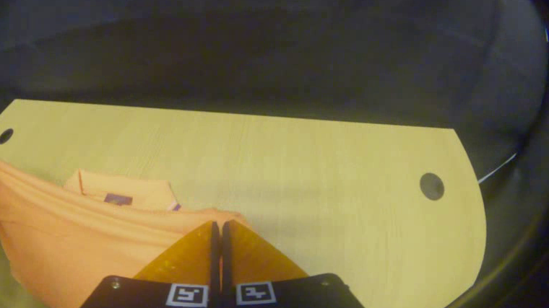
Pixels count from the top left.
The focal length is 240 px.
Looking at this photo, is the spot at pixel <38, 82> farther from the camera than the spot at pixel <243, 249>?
yep
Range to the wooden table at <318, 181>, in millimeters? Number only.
318
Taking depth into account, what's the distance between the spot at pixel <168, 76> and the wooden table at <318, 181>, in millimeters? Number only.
309
